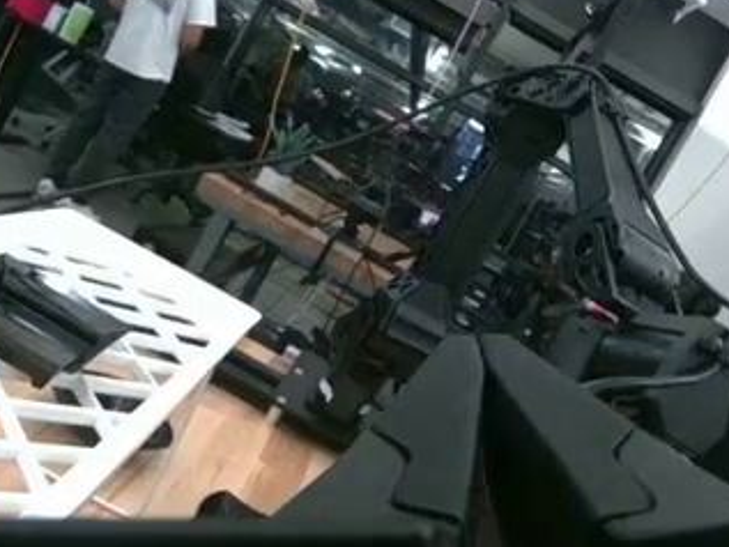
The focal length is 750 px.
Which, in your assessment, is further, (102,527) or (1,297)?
(1,297)

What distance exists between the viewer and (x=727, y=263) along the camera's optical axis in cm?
393.7

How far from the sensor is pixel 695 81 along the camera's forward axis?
13.279 feet

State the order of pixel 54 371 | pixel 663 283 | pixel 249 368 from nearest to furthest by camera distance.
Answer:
pixel 54 371 → pixel 663 283 → pixel 249 368

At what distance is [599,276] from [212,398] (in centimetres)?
39.6

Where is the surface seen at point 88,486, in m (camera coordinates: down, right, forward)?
(0.066, -0.085, 0.238)

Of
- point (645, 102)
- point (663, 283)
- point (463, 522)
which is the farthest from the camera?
point (645, 102)

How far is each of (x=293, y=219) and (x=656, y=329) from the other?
5.297ft

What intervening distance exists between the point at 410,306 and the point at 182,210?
4.048 m

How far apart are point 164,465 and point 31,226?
225 mm

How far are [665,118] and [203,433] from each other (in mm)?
4057

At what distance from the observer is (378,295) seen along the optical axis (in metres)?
0.763

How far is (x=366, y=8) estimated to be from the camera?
421.9cm

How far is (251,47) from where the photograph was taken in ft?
14.214

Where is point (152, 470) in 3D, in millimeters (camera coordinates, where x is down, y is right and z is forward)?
(141, -150, 550)

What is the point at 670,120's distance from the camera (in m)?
4.080

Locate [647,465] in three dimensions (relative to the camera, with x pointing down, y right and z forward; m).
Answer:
(0.017, 0.025, 0.066)

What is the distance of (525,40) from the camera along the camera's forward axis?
13.527ft

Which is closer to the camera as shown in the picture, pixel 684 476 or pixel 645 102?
pixel 684 476

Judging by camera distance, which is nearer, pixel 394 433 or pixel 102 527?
pixel 102 527

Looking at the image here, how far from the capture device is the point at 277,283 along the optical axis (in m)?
2.911

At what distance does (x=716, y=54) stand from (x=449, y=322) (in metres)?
3.992

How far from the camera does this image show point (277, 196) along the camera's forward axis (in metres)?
2.153
